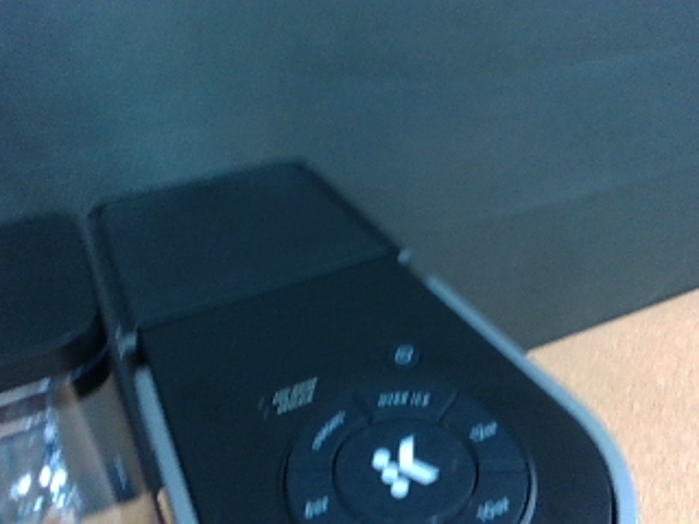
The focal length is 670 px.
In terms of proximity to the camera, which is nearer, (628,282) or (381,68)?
(381,68)

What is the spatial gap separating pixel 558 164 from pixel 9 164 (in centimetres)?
41.0

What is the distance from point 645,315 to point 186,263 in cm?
60.7

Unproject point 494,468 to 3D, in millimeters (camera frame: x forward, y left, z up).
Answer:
(182, -36, -56)

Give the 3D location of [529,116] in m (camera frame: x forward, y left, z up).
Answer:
(0.524, -0.132, 0.113)

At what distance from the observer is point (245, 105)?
1.502 ft

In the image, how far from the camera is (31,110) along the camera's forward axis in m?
0.404

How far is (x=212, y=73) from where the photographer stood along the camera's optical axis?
43.7 centimetres

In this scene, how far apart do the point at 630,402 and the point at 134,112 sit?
50.3cm

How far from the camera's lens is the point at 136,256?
29.6cm

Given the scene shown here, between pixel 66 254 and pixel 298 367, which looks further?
pixel 66 254

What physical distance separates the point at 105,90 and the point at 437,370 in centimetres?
30.2

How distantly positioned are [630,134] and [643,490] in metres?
0.297

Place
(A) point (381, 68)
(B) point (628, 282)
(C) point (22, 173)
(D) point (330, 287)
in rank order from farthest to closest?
(B) point (628, 282)
(A) point (381, 68)
(C) point (22, 173)
(D) point (330, 287)

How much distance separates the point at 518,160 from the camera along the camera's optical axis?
1.782 feet

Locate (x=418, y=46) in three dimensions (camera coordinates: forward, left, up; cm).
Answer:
(46.6, -4.0, 14.9)

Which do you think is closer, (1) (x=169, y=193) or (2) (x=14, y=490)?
(2) (x=14, y=490)

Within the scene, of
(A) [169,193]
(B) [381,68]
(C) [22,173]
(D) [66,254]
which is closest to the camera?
(D) [66,254]

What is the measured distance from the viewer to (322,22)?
443mm

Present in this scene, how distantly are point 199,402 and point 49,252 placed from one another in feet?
0.446

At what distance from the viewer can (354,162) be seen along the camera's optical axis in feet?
1.665

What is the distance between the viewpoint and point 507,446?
0.620 feet

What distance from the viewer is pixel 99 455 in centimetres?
27.6
